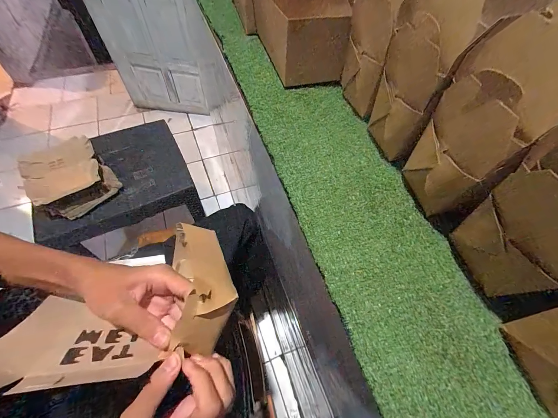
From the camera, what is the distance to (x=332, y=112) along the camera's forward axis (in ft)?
1.222

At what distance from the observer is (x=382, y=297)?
0.240 metres

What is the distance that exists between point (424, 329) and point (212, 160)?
163.3 centimetres

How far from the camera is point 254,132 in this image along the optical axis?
162.9 centimetres

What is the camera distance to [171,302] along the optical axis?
0.263 m

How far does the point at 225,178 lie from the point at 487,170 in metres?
1.515

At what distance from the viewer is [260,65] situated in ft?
1.411

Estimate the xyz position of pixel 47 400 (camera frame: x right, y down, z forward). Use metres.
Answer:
(-0.255, 0.211, 0.274)

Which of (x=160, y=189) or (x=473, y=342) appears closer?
(x=473, y=342)

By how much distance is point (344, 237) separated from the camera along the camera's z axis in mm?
268

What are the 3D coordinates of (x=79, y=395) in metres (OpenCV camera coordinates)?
(-0.232, 0.217, 0.289)

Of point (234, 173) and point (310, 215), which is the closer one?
point (310, 215)

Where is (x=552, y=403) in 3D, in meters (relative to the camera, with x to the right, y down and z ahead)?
(0.214, 0.152, 0.197)

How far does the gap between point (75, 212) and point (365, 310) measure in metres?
0.994

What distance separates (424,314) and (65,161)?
46.27 inches

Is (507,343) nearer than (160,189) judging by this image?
Yes

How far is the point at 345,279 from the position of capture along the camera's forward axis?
247 millimetres

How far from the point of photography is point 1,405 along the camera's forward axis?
0.255 metres

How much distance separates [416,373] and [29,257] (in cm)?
39.3

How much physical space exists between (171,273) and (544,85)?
1.048 feet

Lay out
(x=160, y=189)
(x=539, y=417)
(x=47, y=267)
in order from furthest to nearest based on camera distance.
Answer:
(x=160, y=189), (x=47, y=267), (x=539, y=417)

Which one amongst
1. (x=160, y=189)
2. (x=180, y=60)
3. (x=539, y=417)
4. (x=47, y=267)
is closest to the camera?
(x=539, y=417)

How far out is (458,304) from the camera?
9.53 inches
